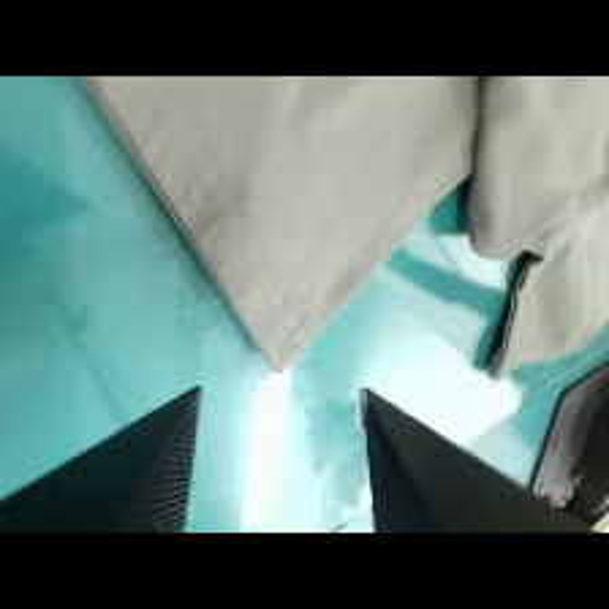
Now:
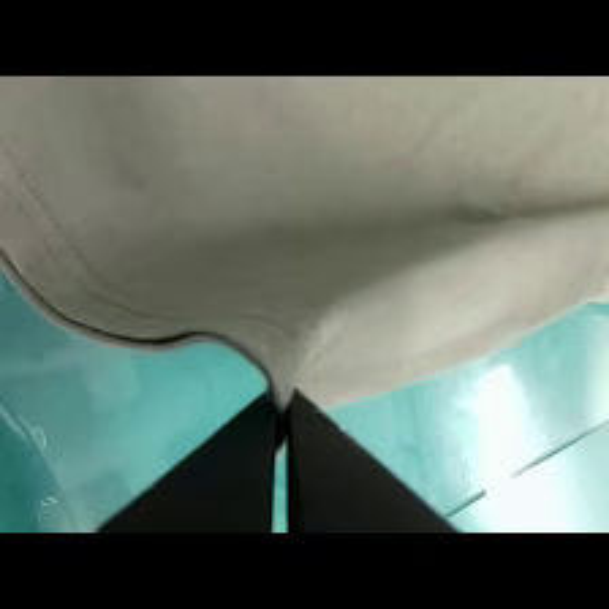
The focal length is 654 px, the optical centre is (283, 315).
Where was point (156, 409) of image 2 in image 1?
[50, 390]
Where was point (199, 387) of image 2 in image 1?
[108, 368]
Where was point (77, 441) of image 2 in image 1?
out of view
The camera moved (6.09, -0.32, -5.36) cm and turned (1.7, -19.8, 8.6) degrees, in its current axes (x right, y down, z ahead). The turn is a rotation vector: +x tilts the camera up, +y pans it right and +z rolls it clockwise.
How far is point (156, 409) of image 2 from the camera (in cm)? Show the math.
In image 1: (50, 390)
Lens distortion: small
Without the rotation = (50, 390) rotated by (-1.7, 19.8, -8.6) degrees = (298, 421)
Shift in x = 298 − 156 = 142 px
Pixels from centre = 298 − 283 = 15 px
Depth = (focal length × move right − pixels from centre × move ahead) / shift = (654 × 6.09 − 15 × (-5.36)) / 142 = (3982.86 − (-80.4)) / 142 = 4063.26 / 142 = 28.6 cm
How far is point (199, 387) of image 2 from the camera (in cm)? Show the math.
In image 1: (108, 368)
Lens distortion: small
Without the rotation = (108, 368) rotated by (-1.7, 19.8, -8.6) degrees = (348, 394)
Shift in x = 348 − 199 = 149 px
Pixels from centre = 348 − 283 = 65 px
Depth = (focal length × move right − pixels from centre × move ahead) / shift = (654 × 6.09 − 65 × (-5.36)) / 149 = (3982.86 − (-348.4)) / 149 = 4331.26 / 149 = 29.1 cm
